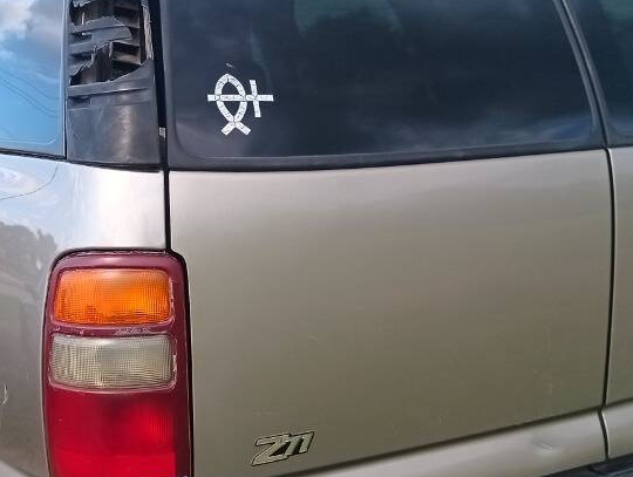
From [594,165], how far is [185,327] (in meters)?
0.91

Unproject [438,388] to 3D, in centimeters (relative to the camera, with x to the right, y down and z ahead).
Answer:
(22, 28, 203)

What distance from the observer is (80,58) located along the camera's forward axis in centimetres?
194

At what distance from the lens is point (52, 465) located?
181 cm

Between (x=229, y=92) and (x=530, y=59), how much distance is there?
68 cm

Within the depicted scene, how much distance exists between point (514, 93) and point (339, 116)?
0.41 metres

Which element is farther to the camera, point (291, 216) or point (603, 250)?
point (603, 250)

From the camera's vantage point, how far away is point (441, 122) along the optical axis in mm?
2063

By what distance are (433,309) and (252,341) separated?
1.20 feet

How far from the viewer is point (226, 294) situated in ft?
5.84

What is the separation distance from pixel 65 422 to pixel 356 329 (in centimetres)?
52

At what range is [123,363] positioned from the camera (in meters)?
1.75

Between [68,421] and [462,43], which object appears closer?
[68,421]

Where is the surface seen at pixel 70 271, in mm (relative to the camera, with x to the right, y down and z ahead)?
(-402, 53, 1764)

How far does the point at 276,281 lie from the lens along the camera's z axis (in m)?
1.82

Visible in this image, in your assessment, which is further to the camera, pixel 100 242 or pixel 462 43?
pixel 462 43

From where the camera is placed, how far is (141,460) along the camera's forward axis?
176 centimetres

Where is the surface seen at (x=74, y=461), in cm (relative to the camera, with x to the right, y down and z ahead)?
(-40, 37, 178)

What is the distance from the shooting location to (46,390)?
179 cm

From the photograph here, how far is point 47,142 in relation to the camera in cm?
197

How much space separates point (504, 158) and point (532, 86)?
0.66 feet
